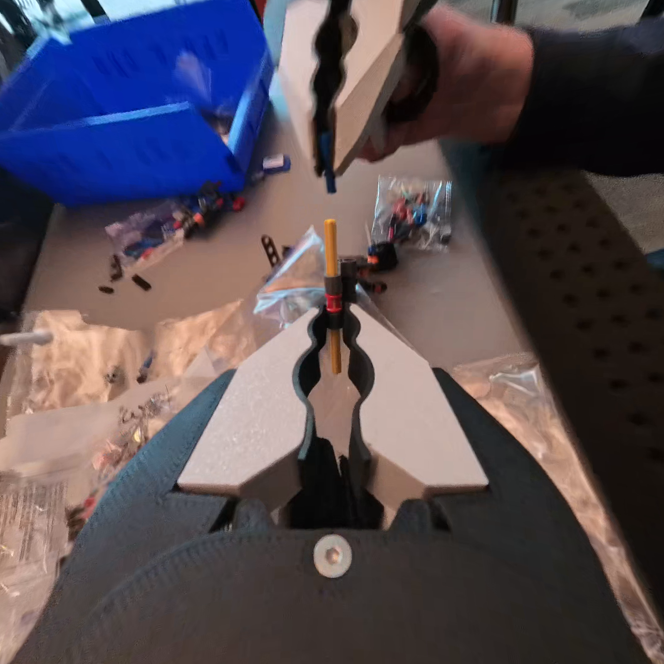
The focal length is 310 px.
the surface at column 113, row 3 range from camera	272.3 cm
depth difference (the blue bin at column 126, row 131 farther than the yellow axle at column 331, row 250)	18.2 cm
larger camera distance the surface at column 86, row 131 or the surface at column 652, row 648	the surface at column 86, row 131
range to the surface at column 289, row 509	20.9 cm
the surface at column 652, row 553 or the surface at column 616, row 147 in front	the surface at column 652, row 553
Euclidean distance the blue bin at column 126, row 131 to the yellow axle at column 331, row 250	31.2 cm
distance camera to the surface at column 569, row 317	21.8 cm
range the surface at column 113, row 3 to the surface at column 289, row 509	421.3 cm
